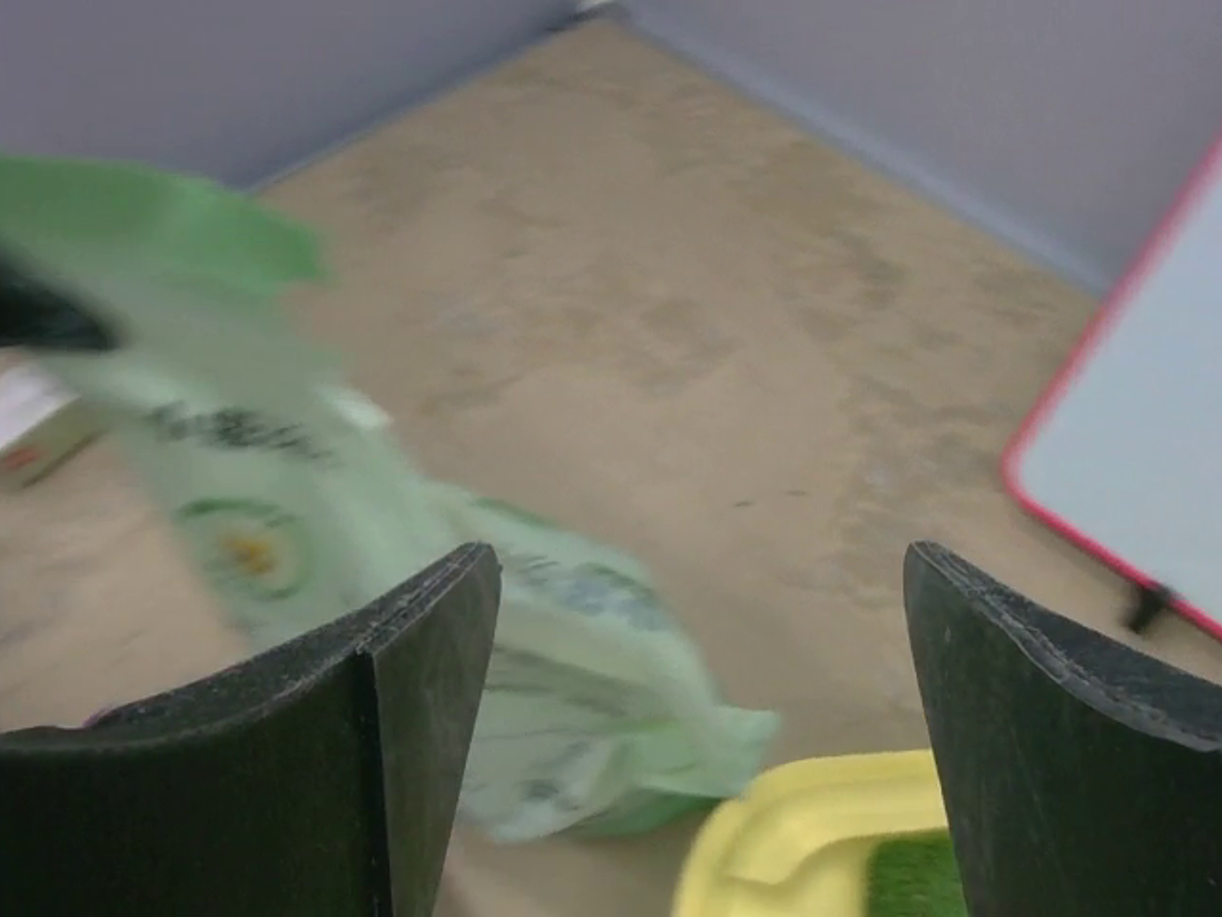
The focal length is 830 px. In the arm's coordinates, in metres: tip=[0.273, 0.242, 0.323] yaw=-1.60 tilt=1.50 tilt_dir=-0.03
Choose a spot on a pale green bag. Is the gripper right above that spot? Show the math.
Pale green bag: at (611, 740)
Spot straight below the gripper: (699, 831)
Offset right in the picture: about -0.033 m
Offset up in the picture: about 0.020 m
Picture right, in the arm's axes = (cos(yaw), sin(yaw)) = (cos(-1.60), sin(-1.60)) = (-0.029, -1.000)
Picture up, in the arm's axes = (-sin(yaw), cos(yaw)) = (1.000, -0.029)
Move = offset right * picture right + offset up * picture up = -0.033 * (-0.029, -1.000) + 0.020 * (1.000, -0.029) = (0.021, 0.032) m
Target = tip + move = (0.273, 0.242) + (0.021, 0.032) = (0.294, 0.274) m
Distance to move = sqrt(0.021^2 + 0.032^2) = 0.038 m
Lined up (within 0.02 m)? 0.038 >= 0.02, so no
